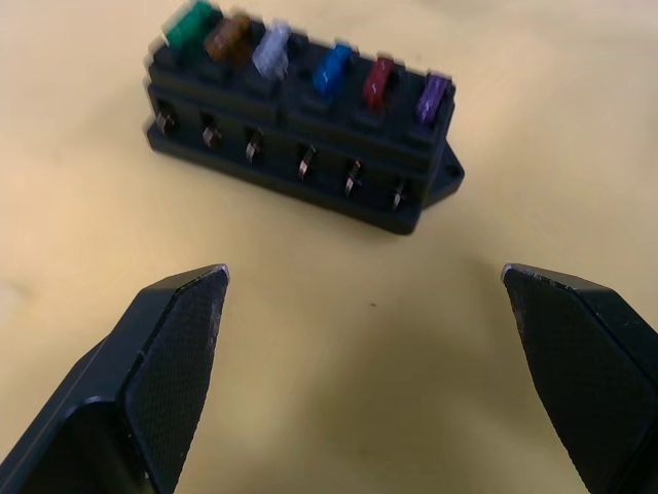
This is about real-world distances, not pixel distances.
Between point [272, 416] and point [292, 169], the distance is 2.8 inches.
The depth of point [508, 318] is 4.2 inches.
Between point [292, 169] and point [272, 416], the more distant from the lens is point [292, 169].
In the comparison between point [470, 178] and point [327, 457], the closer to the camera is point [327, 457].
